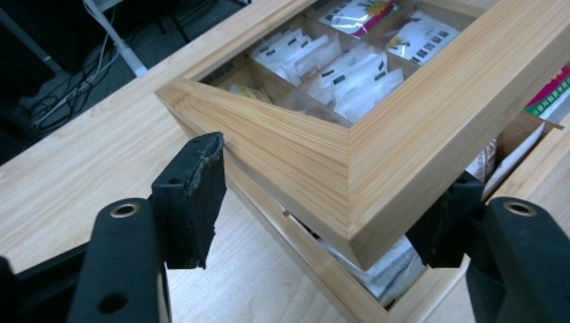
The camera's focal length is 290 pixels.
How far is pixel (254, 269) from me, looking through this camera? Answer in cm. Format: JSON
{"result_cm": 22}
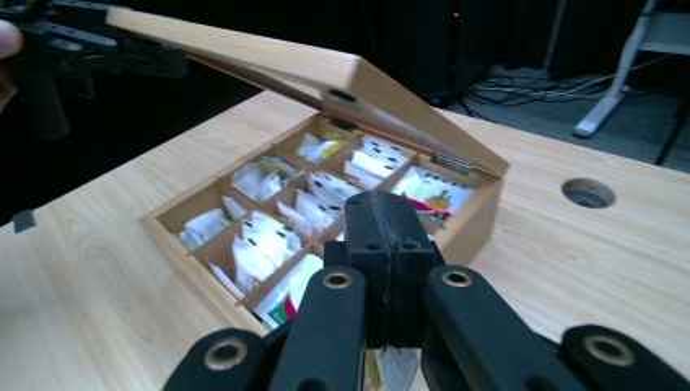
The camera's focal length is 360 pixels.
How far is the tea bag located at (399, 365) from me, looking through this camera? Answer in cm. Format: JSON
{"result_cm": 9}
